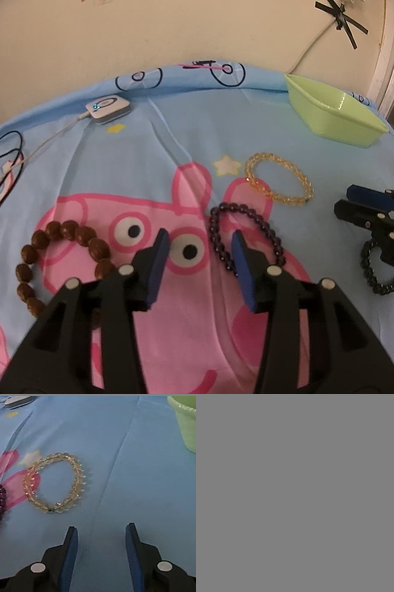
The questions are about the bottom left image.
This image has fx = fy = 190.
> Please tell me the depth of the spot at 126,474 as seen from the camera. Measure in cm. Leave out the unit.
16.7
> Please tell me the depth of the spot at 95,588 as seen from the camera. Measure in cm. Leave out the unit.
11.0
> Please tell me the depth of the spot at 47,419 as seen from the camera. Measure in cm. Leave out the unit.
25.2
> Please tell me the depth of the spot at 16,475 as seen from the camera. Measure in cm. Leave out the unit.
18.5
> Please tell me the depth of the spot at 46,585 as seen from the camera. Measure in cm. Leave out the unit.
7.3
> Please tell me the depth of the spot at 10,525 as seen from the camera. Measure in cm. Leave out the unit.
14.8
